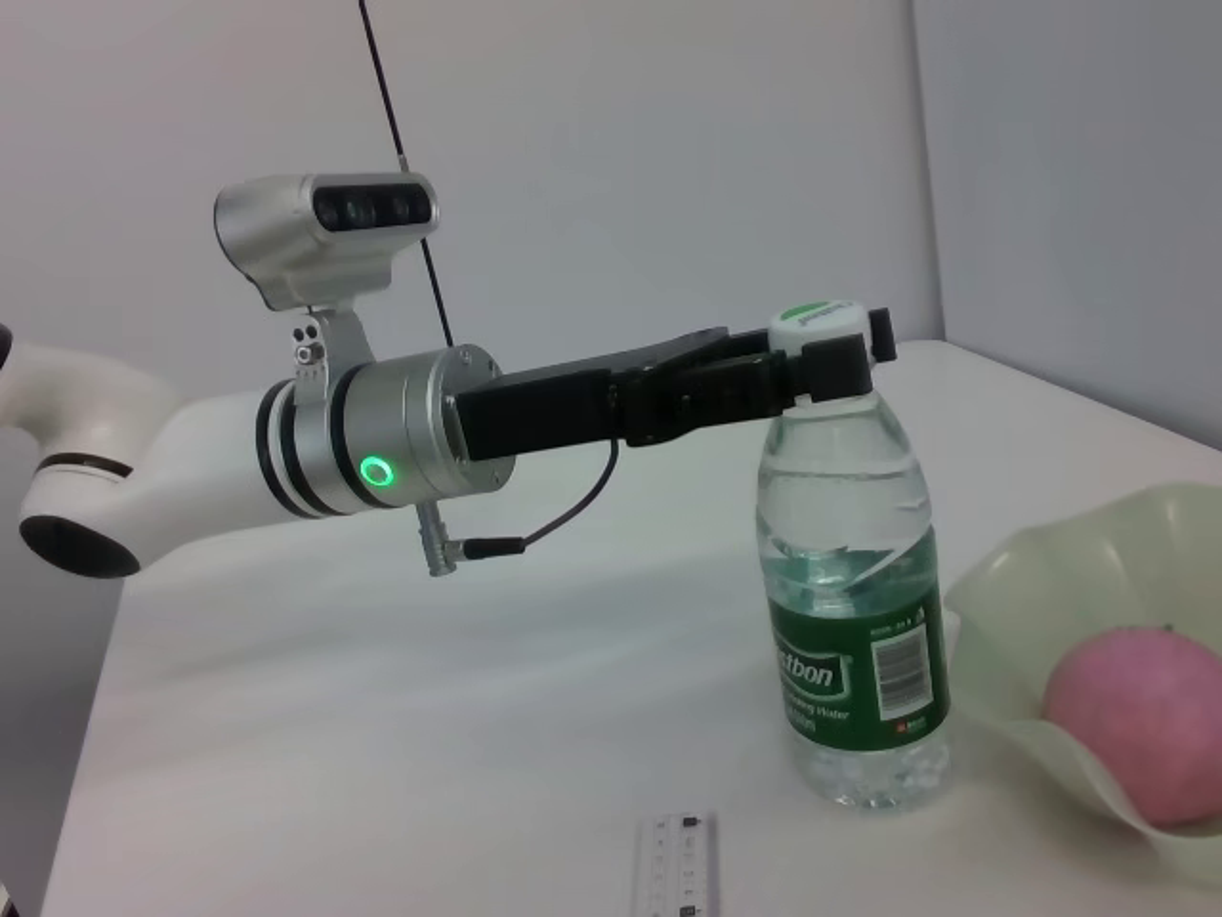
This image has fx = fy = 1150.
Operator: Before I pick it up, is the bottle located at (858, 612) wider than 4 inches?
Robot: no
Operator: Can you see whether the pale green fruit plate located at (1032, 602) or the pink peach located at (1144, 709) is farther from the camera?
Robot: the pale green fruit plate
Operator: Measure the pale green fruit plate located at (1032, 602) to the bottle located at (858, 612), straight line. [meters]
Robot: 0.104 meters
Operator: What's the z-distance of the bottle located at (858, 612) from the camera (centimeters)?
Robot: 38.1 centimeters
